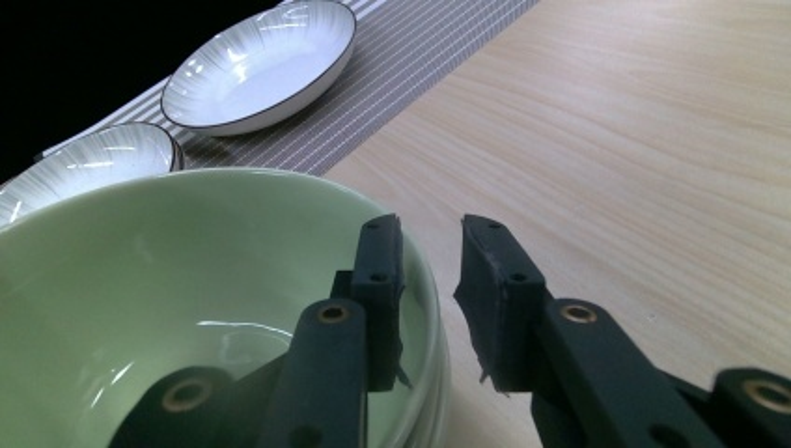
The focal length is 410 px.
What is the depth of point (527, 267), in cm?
7.7
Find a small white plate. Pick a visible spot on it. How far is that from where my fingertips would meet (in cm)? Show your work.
Where the fingertips would meet: pixel (426, 246), depth ≈ 11.2 cm
Small white plate: pixel (260, 71), depth ≈ 39.8 cm
Ahead = object depth − fingertip depth = 39.8 − 11.2 = 28.6 cm
Right of the fingertips ≈ -14.1 cm
Down from the fingertips ≈ -15.5 cm
Distance = √(ahead² + right² + down²) = √(28.6² + (-14.1)² + (-15.5)²) = 35.5 cm
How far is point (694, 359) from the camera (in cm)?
15.3
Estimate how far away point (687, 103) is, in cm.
22.8
